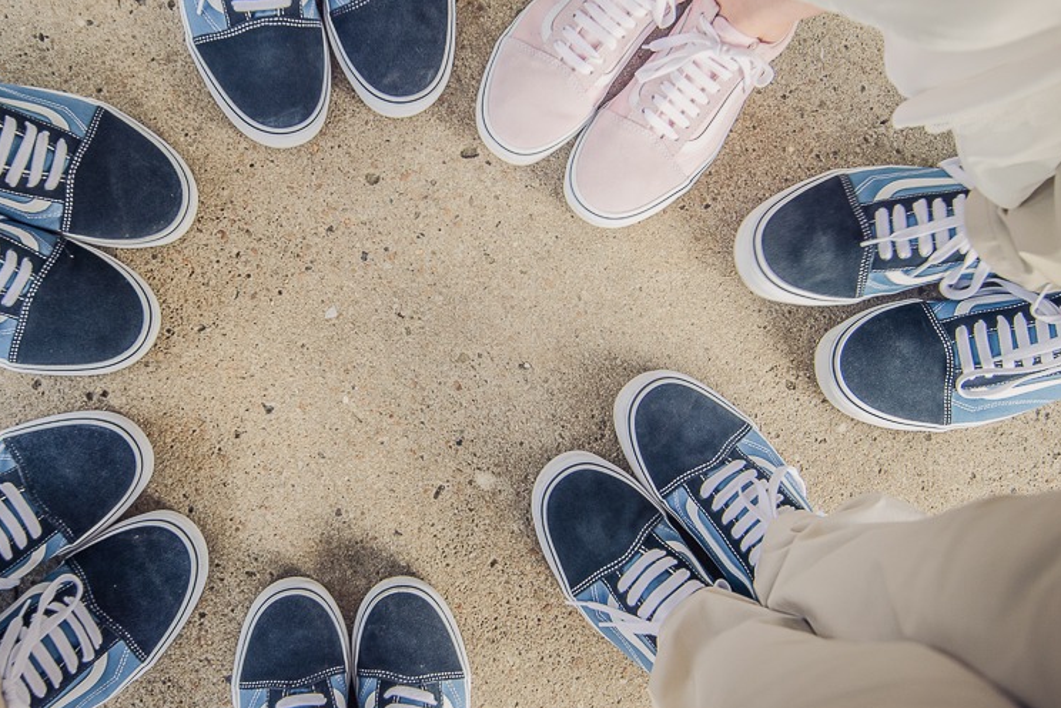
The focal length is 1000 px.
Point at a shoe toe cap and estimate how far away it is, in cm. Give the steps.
Pixel: (86, 314)
Endpoints: (16, 349), (146, 290)
Size in pixels = sqrt((146 - 16)**2 + (349 - 290)**2) = 143 px
Physical size ~ 11.1 cm
Depth = focal length * physical size / size in pixels = 1000 * 11.1 / 143 = 77.6 cm
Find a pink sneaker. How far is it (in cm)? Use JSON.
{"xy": [573, 46], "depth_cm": 78.5}
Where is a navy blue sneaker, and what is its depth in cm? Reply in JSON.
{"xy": [960, 357], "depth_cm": 80.3}
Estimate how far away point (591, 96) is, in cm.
78.7
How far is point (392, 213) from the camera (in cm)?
82.5
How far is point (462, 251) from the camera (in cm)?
82.7
